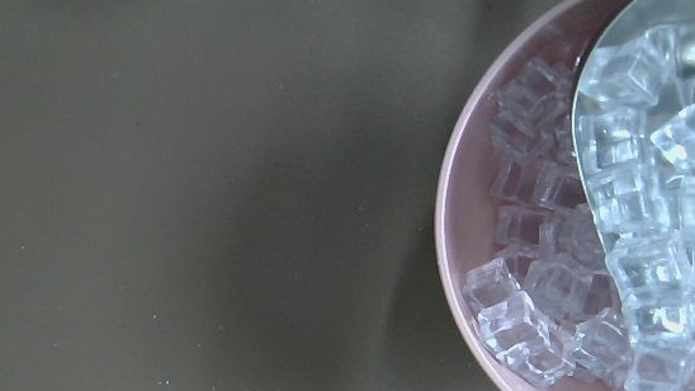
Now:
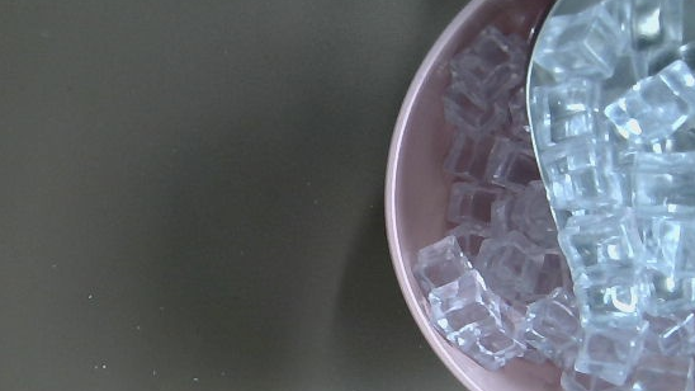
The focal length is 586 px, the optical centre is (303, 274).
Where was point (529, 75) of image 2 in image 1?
[575, 103]
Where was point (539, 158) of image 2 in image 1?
[585, 183]
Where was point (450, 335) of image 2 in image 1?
[500, 354]
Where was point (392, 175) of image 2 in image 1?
[442, 202]
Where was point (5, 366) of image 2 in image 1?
[76, 380]
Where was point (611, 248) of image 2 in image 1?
[660, 269]
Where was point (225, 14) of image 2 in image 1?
[280, 50]
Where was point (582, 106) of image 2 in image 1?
[628, 133]
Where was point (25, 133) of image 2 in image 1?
[97, 165]
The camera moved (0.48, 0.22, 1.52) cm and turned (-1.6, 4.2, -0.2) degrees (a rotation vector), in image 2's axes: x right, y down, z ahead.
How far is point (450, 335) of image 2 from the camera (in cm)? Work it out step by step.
Match in image 1: (500, 354)
Lens distortion: small
Without the rotation = (500, 354) rotated by (1.6, -4.2, 0.2) degrees = (452, 336)
Shift in x = 452 - 450 = 2 px, too small to triangulate
Depth ≈ 25.3 cm
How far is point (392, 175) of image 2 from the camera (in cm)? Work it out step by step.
Match in image 1: (442, 202)
Lens distortion: small
Without the rotation = (442, 202) rotated by (1.6, -4.2, 0.2) degrees = (398, 187)
Shift in y = 187 - 175 = 12 px
Pixels from centre = 187 - 274 = -87 px
Depth = (focal length × move down - pixels from centre × move ahead) / shift = (586 × 0.22 - (-87) × 1.52) / 12 = (128.92 - (-132.24)) / 12 = 261.16 / 12 = 21.8 cm
